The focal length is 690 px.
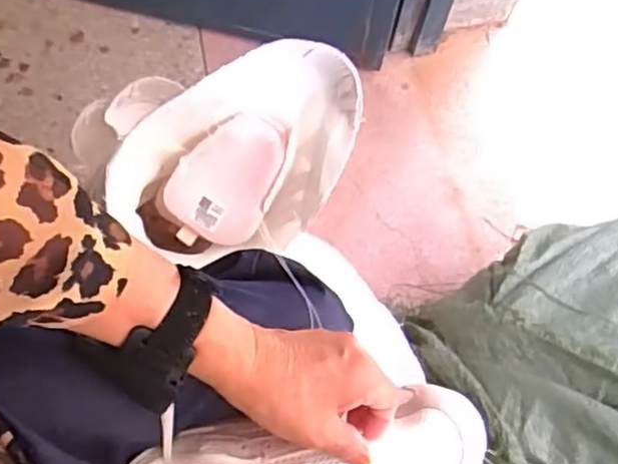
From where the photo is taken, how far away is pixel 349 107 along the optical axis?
561 millimetres

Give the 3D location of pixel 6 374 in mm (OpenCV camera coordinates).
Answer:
(-186, 87, 407)

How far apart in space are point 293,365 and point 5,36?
3.117ft

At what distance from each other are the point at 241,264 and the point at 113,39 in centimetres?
72.9

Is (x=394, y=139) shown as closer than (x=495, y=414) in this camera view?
No

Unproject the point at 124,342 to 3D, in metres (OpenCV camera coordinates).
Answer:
(-0.095, 0.057, 0.346)

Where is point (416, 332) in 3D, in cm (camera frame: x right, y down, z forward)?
(12.4, 11.7, 81.3)

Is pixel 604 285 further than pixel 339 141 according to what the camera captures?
Yes

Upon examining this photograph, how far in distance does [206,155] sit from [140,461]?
10.32 inches

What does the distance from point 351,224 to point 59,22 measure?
1.899 ft

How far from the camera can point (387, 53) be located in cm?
110.0

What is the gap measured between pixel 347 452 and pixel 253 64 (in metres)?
0.29

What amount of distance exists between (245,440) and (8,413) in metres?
0.14

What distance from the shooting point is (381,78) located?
108.9 cm

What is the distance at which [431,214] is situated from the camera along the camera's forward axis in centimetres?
100.6

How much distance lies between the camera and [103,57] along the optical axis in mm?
1090

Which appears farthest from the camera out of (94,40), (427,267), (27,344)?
(94,40)

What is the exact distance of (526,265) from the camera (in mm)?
807

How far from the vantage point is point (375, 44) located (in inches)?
41.96

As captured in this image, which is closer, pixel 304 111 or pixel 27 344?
pixel 27 344

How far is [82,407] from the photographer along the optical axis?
0.41 m

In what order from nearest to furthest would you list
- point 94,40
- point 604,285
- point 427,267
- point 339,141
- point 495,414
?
point 339,141 < point 495,414 < point 604,285 < point 427,267 < point 94,40

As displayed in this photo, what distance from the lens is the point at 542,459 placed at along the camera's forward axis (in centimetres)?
71.4
